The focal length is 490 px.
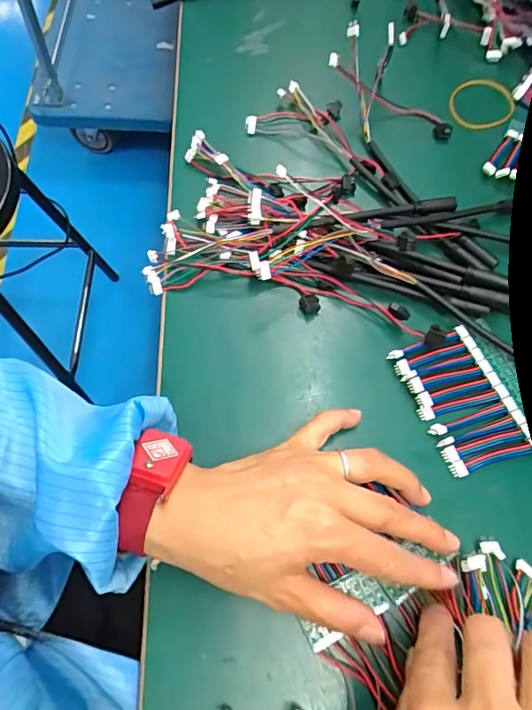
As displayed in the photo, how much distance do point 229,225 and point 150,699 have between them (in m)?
0.309

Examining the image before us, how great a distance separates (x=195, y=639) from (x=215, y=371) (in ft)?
0.533

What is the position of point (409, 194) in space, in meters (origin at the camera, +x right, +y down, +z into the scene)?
(0.117, -0.131, 0.404)

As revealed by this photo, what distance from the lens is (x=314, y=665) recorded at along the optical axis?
268mm

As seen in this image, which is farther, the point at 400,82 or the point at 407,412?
the point at 400,82

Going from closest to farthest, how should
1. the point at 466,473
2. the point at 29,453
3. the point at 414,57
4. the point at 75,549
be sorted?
the point at 75,549 → the point at 29,453 → the point at 466,473 → the point at 414,57

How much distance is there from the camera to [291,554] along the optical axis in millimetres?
238

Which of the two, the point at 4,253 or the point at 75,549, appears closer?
the point at 75,549

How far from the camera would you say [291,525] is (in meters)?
0.241

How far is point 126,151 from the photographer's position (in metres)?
1.381

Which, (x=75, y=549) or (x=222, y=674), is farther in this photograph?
(x=222, y=674)

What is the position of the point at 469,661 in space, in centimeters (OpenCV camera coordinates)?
(8.6, 12.9, 20.9)

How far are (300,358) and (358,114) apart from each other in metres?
0.235

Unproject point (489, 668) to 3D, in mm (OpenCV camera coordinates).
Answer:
(92, 128, 203)

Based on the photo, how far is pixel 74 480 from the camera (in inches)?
8.74

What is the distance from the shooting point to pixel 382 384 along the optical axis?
0.339m

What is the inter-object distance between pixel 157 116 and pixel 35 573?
1.253 metres

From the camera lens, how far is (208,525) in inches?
9.71

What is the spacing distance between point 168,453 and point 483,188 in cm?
34.0

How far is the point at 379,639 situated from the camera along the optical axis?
25.7 centimetres

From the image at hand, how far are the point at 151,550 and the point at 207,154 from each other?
31.2 centimetres

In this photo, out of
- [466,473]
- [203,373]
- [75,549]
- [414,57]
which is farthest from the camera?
[414,57]

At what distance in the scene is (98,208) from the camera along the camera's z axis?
1.450 m
